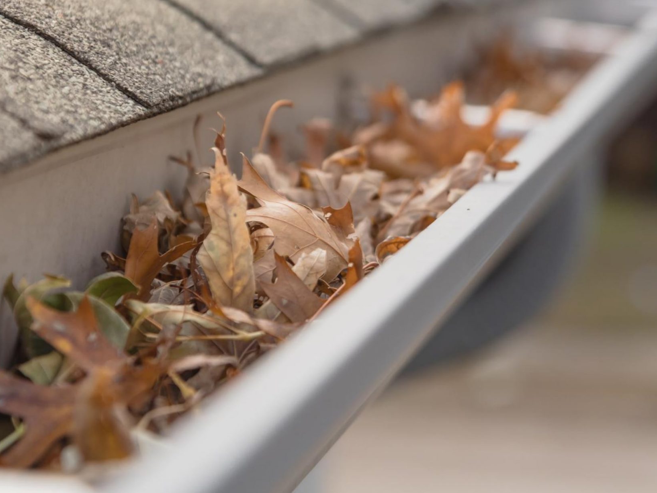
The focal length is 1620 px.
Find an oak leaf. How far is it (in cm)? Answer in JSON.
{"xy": [228, 242], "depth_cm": 82.6}
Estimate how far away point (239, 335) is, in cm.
80.1
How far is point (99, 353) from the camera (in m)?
0.769
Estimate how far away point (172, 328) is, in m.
0.801
